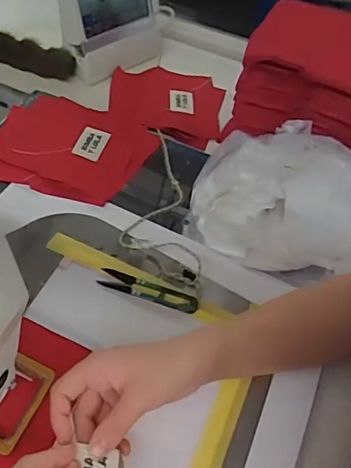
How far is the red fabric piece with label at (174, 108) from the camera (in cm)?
71.8
